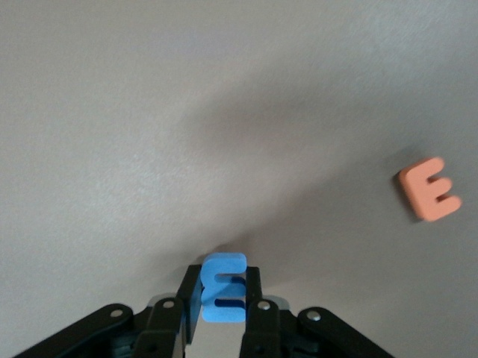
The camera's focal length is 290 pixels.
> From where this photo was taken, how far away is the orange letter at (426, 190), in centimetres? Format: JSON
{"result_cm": 15.4}
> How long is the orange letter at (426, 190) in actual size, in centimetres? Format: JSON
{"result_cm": 3.3}
